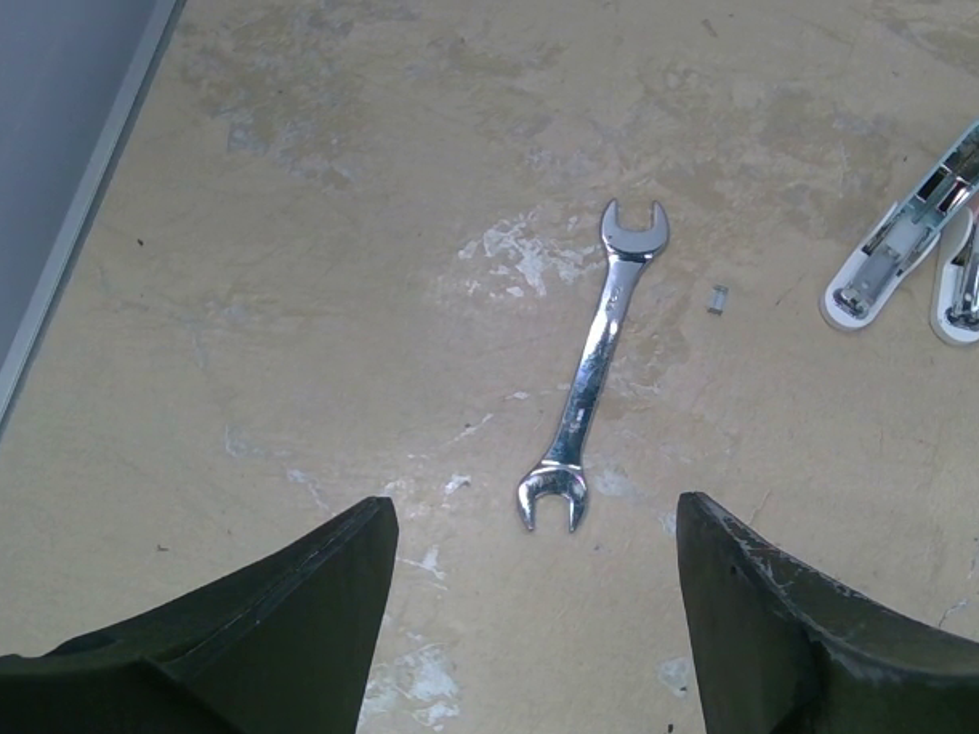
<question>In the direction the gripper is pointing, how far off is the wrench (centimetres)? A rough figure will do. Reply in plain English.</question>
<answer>The wrench is 11 cm ahead.</answer>
